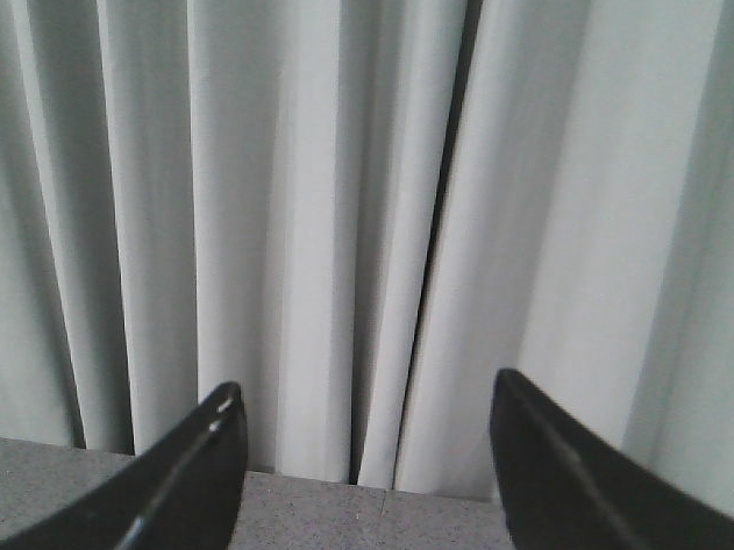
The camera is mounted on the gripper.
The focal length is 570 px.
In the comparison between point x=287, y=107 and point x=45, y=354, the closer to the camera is point x=287, y=107.
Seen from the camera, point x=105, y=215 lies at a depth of 658 mm.
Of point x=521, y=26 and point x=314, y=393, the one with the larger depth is point x=314, y=393.
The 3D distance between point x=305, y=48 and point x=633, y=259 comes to 377 mm.
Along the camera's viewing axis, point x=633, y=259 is 563 mm out.
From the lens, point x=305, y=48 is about 543 mm away.
